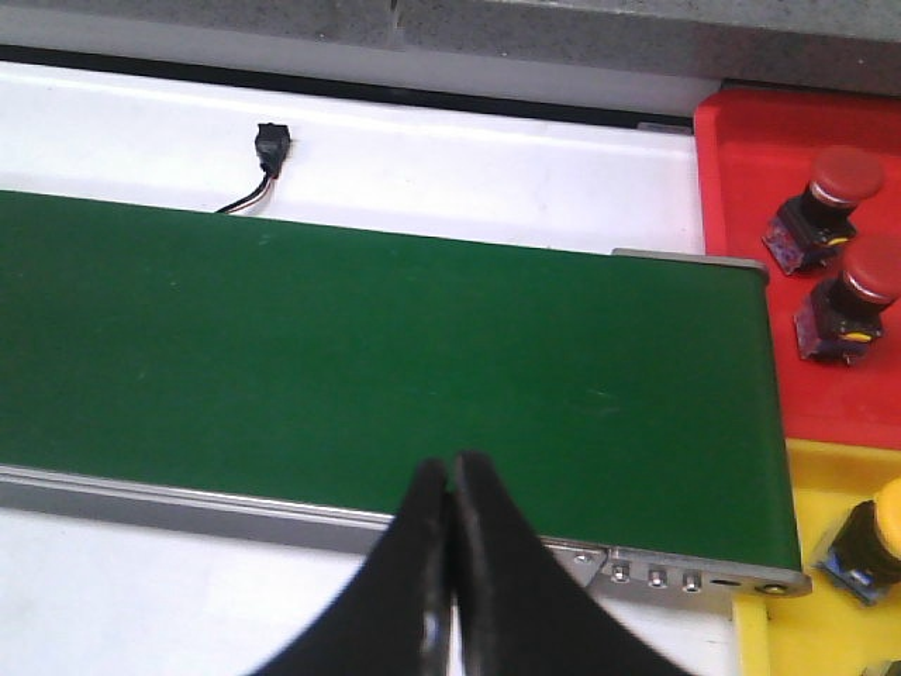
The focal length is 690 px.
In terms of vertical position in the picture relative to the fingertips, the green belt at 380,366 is further up.
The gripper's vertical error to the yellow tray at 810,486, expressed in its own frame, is 133 mm down.
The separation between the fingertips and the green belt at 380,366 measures 209 mm.
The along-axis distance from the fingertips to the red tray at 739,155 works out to 398 mm.
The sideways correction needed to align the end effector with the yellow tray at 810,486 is 181 mm to the right.
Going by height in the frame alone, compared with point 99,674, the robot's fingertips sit higher.
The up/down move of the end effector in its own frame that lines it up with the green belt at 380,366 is 62 mm down.
